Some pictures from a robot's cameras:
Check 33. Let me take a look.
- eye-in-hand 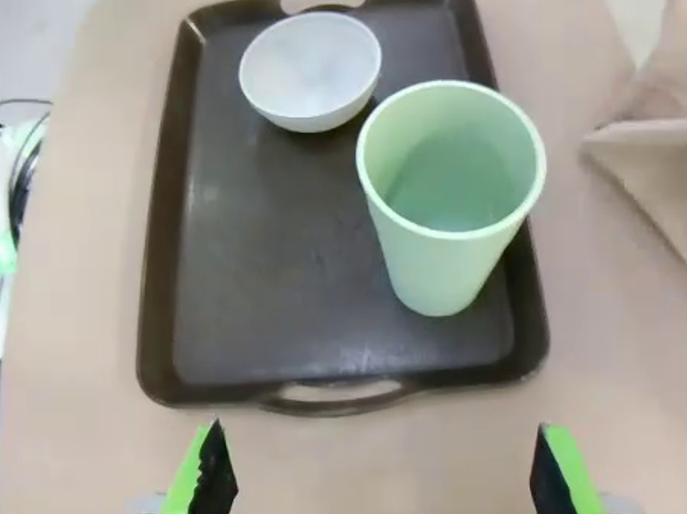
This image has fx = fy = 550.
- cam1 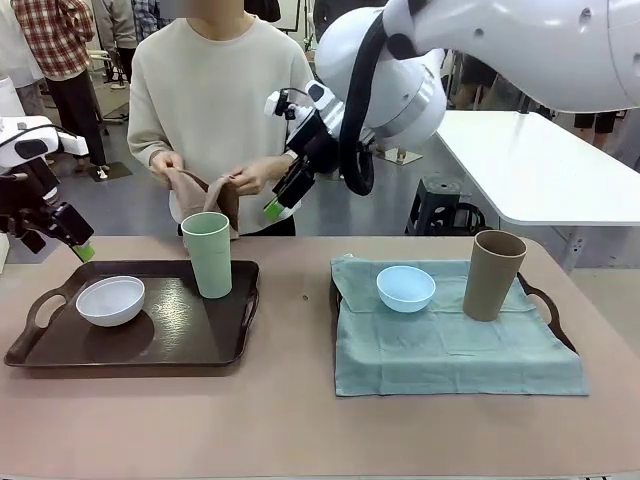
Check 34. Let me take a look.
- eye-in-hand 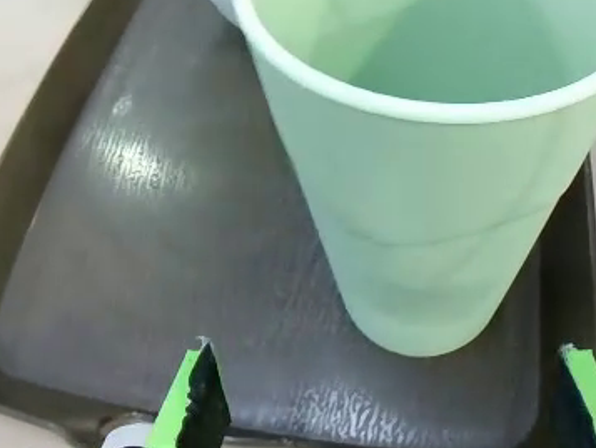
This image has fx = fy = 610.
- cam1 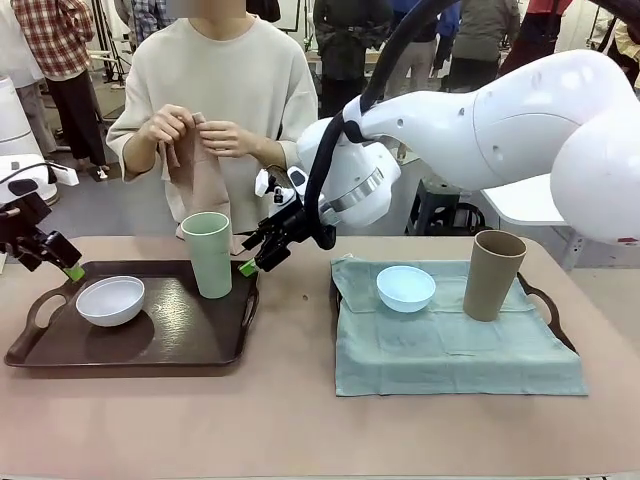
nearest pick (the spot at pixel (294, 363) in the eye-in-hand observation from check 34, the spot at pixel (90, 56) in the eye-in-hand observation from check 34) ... spot at pixel (294, 363) in the eye-in-hand observation from check 34
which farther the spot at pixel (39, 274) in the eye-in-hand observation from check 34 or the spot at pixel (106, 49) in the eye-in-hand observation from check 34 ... spot at pixel (106, 49) in the eye-in-hand observation from check 34
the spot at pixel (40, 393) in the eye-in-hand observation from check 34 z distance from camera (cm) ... 24.4
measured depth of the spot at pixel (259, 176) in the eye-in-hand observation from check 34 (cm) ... 28.6
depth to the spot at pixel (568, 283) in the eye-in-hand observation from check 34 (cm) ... 22.0
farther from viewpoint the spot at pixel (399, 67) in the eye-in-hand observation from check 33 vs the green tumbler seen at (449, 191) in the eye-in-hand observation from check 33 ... spot at pixel (399, 67) in the eye-in-hand observation from check 33
